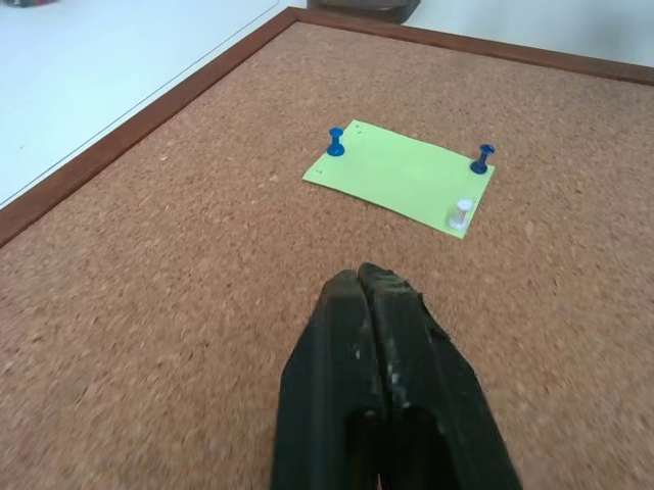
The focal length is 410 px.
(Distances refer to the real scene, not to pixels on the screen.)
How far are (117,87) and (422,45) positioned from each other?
0.208 metres

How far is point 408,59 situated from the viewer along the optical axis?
253 millimetres

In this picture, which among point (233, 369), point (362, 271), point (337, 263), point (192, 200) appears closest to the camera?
point (362, 271)

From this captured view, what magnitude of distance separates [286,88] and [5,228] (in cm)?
15.6

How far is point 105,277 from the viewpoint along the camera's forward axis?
0.151 m

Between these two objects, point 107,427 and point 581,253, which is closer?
point 107,427

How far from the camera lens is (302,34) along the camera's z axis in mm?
282

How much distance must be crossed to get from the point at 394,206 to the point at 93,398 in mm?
127

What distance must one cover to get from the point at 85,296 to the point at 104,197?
54 mm

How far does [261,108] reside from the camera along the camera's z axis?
0.221m

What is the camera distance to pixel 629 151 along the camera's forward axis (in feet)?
0.626

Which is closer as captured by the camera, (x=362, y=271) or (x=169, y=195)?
(x=362, y=271)

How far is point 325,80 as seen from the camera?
0.786 ft

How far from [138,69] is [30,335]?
22.3cm

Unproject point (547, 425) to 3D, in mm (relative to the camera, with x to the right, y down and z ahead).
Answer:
(62, 50, 114)

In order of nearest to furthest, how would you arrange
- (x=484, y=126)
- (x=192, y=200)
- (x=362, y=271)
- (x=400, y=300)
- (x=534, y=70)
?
(x=400, y=300)
(x=362, y=271)
(x=192, y=200)
(x=484, y=126)
(x=534, y=70)

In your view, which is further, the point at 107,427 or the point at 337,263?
the point at 337,263

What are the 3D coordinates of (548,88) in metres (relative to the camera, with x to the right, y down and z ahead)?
(0.126, -0.093, 0.228)

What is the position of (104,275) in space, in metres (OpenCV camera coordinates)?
(-0.085, 0.010, 0.151)

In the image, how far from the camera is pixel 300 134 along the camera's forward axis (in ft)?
0.672

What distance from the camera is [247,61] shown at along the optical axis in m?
0.258

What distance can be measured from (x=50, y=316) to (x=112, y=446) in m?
0.056

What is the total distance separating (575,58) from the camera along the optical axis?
9.65 inches
